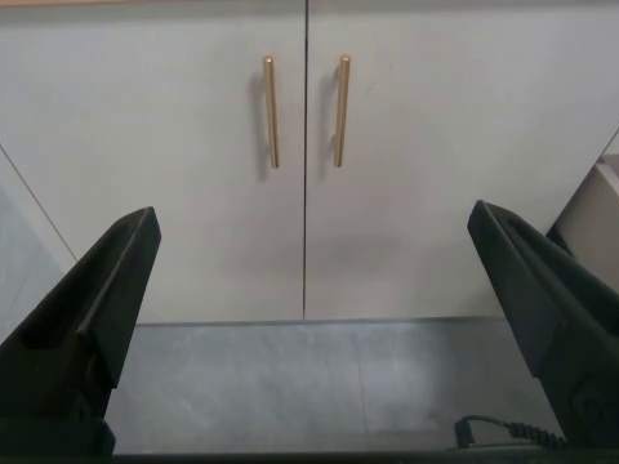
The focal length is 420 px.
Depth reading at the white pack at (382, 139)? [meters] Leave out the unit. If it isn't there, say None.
None
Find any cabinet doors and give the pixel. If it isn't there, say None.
(306, 154)
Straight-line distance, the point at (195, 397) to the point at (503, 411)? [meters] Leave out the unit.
0.628
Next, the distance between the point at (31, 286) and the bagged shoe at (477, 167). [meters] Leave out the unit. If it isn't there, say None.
None
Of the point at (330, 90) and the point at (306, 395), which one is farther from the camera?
point at (306, 395)
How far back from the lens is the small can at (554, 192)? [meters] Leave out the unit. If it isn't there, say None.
None
